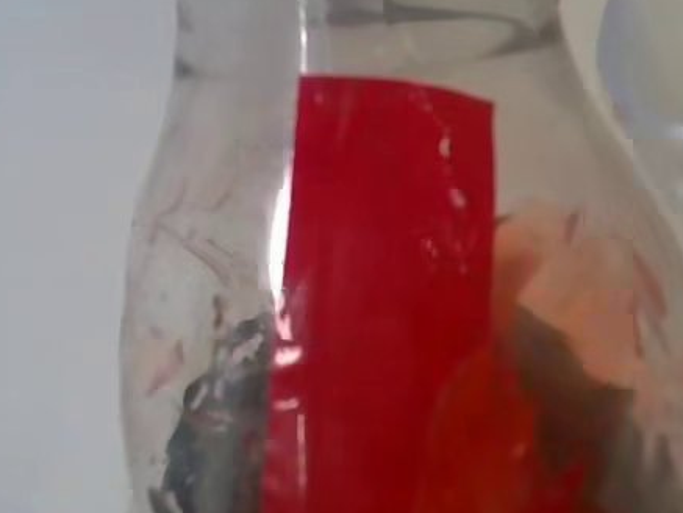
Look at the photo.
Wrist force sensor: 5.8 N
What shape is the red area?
Roughly a tall rectangle
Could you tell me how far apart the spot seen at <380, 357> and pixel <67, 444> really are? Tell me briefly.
Close to 43.1 cm.
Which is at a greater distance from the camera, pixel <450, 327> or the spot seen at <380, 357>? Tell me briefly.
Pixel <450, 327> is deeper.
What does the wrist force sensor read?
The wrist force sensor reads 5.8 N.
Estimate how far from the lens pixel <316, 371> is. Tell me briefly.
The camera is 7.6 cm from pixel <316, 371>.
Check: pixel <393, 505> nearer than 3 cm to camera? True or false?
False.
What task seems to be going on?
Viewing a clear object up close
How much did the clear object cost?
I can't tell its price from the photo.
